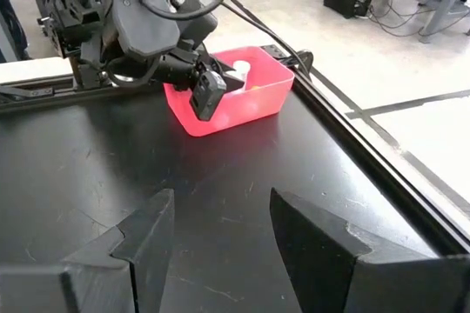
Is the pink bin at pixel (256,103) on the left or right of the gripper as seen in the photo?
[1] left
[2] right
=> 2
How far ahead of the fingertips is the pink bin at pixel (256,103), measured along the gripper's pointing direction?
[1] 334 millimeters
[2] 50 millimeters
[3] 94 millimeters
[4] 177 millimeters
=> 1
